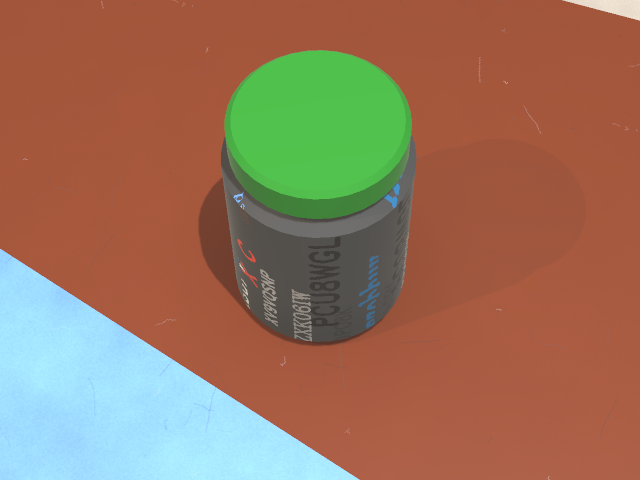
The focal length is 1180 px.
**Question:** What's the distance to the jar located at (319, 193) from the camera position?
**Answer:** Somewhere near 14.2 in.

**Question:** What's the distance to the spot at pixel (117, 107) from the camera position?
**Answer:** Somewhere near 19.8 in.

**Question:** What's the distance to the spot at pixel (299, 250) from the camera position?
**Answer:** Somewhere near 15.1 in.

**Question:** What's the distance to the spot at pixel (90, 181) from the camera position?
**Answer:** Somewhere near 19.0 in.

